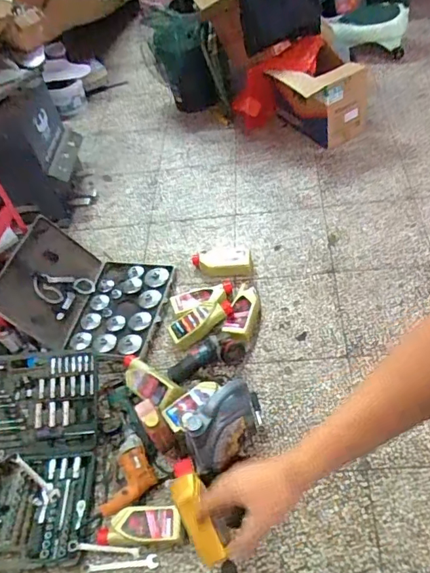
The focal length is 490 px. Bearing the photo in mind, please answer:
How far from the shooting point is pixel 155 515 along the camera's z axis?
135.1 cm

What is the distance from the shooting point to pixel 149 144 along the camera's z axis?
2.741 m

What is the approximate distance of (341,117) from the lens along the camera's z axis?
228.7 centimetres

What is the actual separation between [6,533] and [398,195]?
1920mm

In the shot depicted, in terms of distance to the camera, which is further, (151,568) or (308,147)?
(308,147)

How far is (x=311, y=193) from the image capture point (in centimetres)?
222.1

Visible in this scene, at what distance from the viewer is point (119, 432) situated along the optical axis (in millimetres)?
1574

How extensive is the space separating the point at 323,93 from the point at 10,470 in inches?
76.40

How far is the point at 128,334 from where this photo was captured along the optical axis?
5.956 ft

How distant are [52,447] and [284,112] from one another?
1912 mm

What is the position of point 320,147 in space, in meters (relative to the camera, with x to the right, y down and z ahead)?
(0.532, -0.692, 2.472)

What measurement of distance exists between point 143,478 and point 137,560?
21.3cm

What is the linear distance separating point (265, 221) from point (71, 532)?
140.0 cm

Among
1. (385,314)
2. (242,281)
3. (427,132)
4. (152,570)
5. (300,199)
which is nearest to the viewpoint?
(152,570)

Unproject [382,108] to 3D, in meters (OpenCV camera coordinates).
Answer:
(0.885, -0.937, 2.599)

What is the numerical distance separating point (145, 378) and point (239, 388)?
0.378 m

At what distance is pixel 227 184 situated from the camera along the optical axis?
2378 mm

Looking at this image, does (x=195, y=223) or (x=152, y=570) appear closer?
(x=152, y=570)

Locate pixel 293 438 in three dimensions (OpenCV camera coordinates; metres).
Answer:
(0.242, 0.470, 1.486)

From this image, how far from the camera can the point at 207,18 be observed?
2.453m

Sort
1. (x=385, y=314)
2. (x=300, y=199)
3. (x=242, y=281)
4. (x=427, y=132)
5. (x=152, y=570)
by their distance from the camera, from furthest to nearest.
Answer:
(x=427, y=132) → (x=300, y=199) → (x=242, y=281) → (x=385, y=314) → (x=152, y=570)

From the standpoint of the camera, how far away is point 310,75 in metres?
2.357

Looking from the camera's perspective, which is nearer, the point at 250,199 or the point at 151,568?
the point at 151,568
